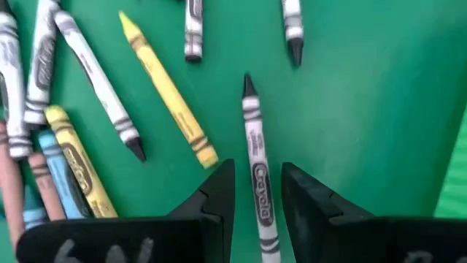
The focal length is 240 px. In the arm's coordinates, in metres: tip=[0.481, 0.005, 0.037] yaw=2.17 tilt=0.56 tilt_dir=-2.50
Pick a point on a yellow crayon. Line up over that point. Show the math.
Yellow crayon: pixel (168, 95)
Spot straight below the gripper: (259, 172)
Gap right in the image ≈ -0.045 m
Gap up in the image ≈ 0.038 m
Image right, in the arm's axes = (cos(yaw), sin(yaw)) = (cos(2.17), sin(2.17)) = (-0.564, 0.826)
Image up, in the arm's axes = (-sin(yaw), cos(yaw)) = (-0.826, -0.564)
Move = gap right × image right + gap up × image up = -0.045 × (-0.564, 0.826) + 0.038 × (-0.826, -0.564) = (-0.006, -0.059) m
Target = tip + move = (0.481, 0.005) + (-0.006, -0.059) = (0.475, -0.054) m
Length of the move = √((-0.006)² + (-0.059)²) = 0.059 m
Already lined up (within 0.02 m)? 0.059 ≥ 0.02, so no
